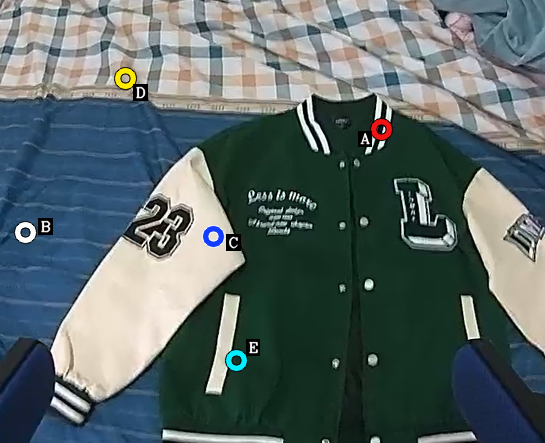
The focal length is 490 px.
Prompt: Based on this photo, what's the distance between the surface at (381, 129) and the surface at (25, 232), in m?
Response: 0.619 m.

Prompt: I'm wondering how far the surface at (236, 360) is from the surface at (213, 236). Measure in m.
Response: 0.183 m.

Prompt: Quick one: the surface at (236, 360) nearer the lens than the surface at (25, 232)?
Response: Yes.

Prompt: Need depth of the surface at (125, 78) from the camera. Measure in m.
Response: 0.901 m.

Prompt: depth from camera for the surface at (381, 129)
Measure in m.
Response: 0.801 m.

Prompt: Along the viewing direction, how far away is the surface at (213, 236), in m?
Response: 0.694 m.

